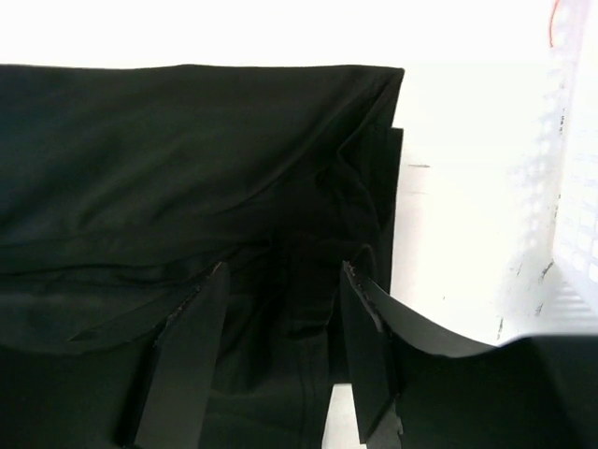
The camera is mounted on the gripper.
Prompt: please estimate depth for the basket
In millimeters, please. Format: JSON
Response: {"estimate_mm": 192}

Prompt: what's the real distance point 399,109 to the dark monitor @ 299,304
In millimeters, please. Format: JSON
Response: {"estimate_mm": null}

